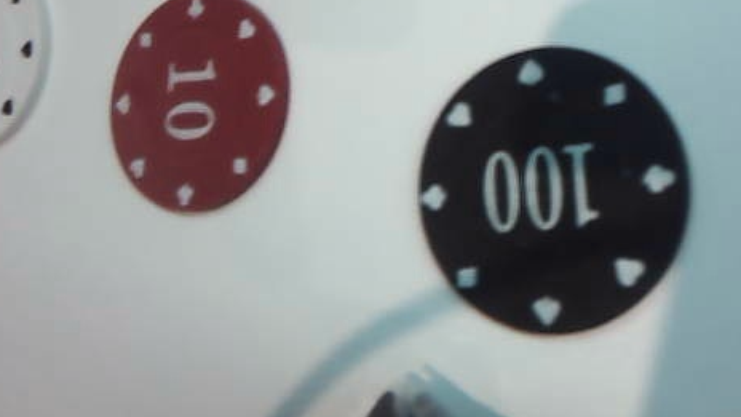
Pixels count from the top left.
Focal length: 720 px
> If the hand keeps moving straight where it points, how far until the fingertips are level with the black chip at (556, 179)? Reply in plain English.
For the fingertips to be even with the black chip at (556, 179), the arm must advance 2.1 cm.
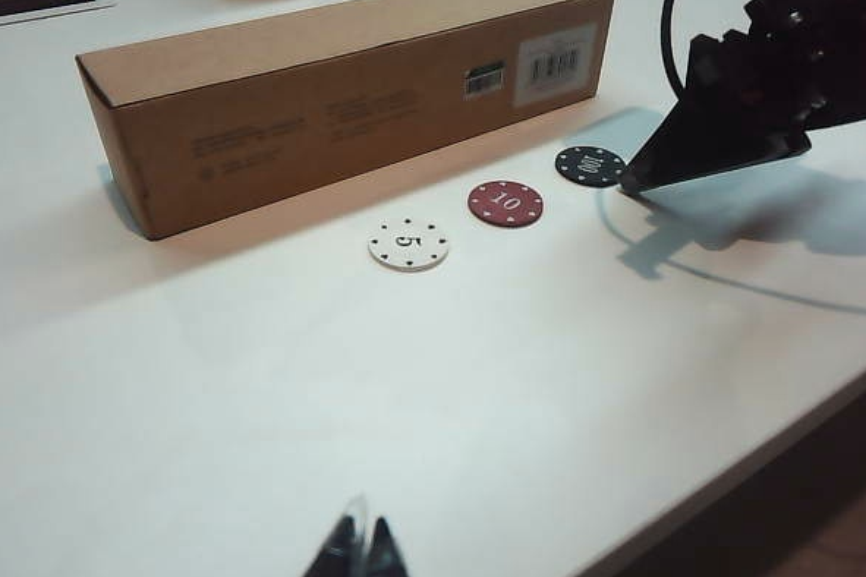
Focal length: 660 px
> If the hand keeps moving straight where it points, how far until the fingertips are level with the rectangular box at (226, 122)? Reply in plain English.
For the fingertips to be even with the rectangular box at (226, 122), the arm must advance 23.0 cm.
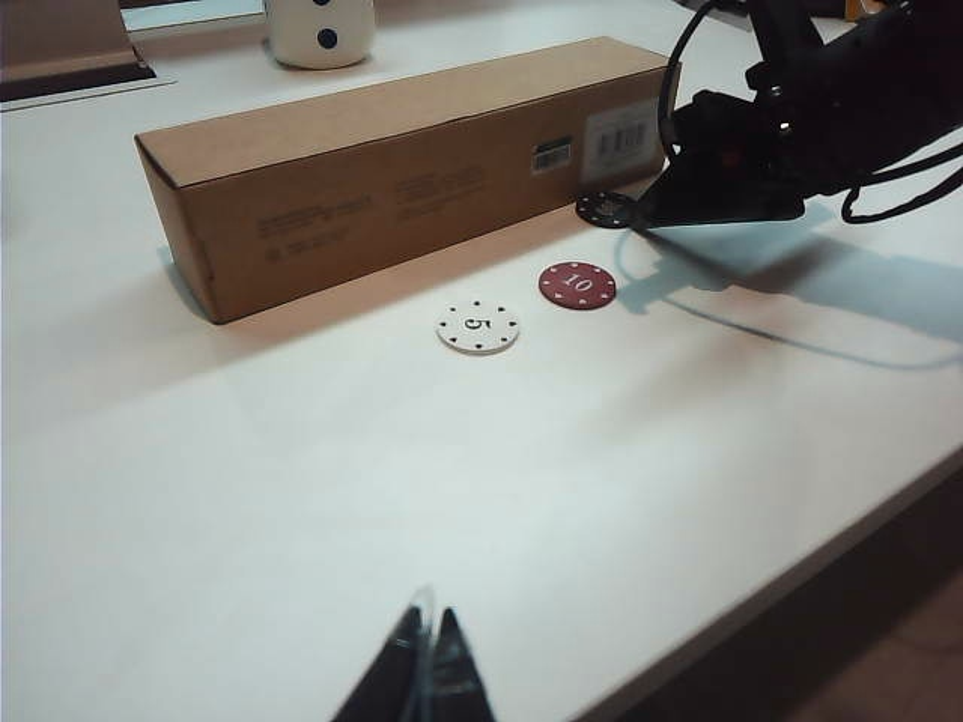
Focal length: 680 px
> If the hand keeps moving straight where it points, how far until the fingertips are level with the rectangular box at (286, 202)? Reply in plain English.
For the fingertips to be even with the rectangular box at (286, 202), the arm must advance 23.0 cm.
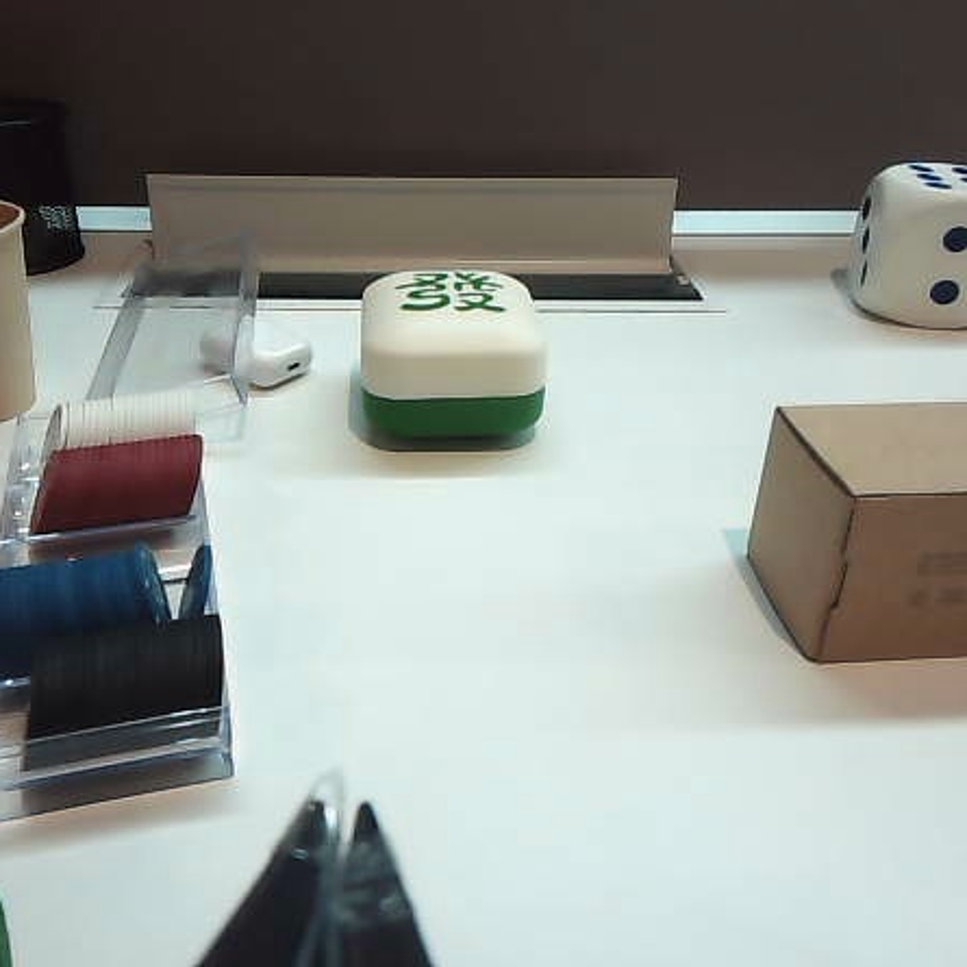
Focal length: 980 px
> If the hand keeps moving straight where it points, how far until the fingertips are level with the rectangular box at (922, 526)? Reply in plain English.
For the fingertips to be even with the rectangular box at (922, 526), the arm must advance 20.0 cm.
